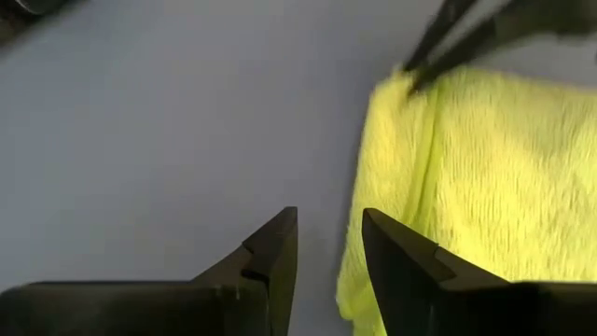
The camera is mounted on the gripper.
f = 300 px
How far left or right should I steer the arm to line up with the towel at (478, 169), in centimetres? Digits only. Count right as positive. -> 9.7
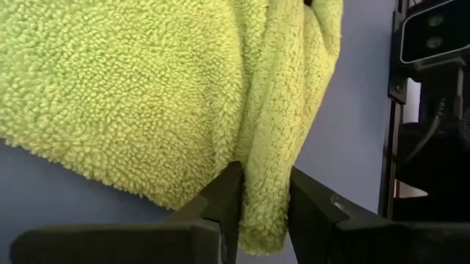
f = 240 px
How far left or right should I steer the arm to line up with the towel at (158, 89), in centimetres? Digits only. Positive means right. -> -4.5
